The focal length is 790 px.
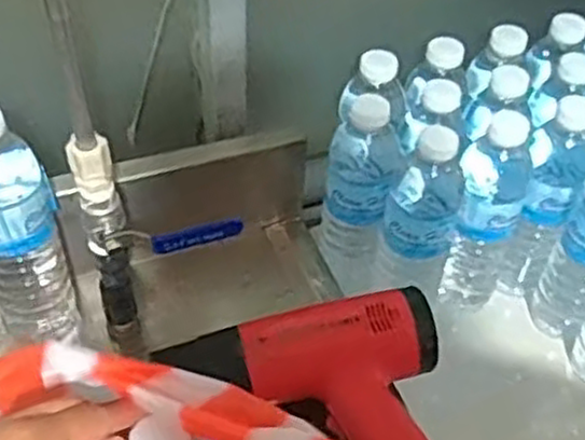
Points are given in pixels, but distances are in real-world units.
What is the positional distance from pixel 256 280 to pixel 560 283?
0.899 feet

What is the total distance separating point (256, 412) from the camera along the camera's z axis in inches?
14.80

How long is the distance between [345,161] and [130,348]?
0.244 metres

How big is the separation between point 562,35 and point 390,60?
168 millimetres

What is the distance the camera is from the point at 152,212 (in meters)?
0.716

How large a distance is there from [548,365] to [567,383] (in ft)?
0.126

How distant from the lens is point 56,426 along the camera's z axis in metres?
0.335

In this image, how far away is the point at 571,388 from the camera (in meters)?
0.696

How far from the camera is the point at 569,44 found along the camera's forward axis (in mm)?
736

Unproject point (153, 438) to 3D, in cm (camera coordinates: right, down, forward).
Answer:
(-6.7, 10.6, 37.1)

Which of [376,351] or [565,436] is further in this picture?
[565,436]

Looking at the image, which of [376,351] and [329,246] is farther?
[329,246]

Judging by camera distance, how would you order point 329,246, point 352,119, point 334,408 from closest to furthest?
point 334,408
point 352,119
point 329,246

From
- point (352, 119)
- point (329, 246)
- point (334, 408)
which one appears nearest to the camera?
point (334, 408)

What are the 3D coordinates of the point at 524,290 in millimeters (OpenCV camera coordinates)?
(225, 70, 764)

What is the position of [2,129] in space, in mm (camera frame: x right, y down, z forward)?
(-197, -59, 551)

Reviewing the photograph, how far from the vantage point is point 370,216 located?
2.248 feet

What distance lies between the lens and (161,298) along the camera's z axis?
70.6 centimetres

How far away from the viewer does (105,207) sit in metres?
0.568

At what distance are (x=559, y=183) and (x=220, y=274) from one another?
30.4 centimetres

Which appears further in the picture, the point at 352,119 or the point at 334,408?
the point at 352,119

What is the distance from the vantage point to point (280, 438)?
35.3 cm

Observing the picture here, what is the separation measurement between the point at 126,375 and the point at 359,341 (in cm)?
25.8
